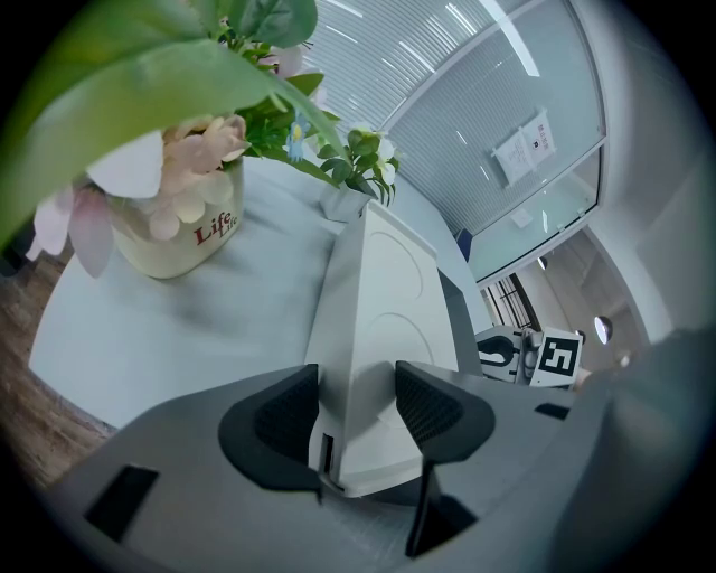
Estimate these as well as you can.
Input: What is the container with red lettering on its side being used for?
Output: Holding flowers
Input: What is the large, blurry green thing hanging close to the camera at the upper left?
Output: A plant leaf
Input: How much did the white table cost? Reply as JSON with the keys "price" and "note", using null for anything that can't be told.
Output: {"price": null, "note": "The photo doesn't show what the table cost."}
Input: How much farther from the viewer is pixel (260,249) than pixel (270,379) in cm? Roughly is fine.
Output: roughly 10 centimetres
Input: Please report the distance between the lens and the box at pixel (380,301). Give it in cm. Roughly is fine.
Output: roughly 13 centimetres
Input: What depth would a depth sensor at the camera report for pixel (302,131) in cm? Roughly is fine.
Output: roughly 8 centimetres
